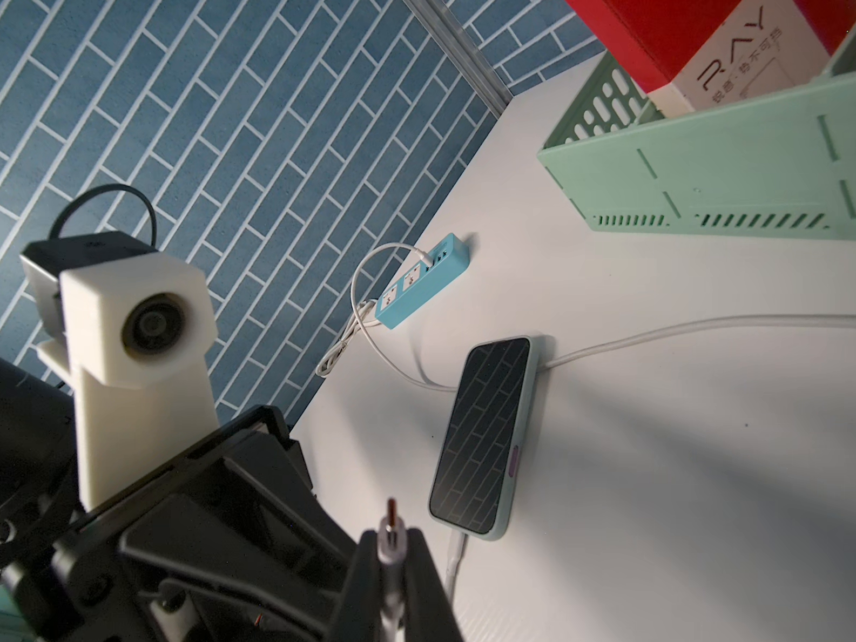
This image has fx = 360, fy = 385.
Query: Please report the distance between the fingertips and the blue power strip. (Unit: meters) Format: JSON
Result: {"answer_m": 0.413}
